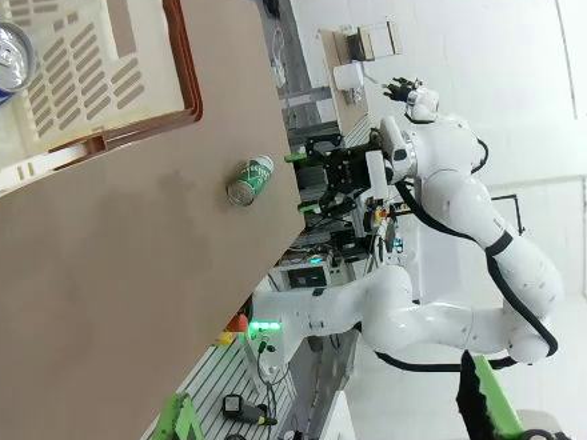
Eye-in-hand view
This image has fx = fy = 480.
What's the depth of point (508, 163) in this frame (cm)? 429.7
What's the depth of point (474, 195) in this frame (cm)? 81.7
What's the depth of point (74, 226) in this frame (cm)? 49.2
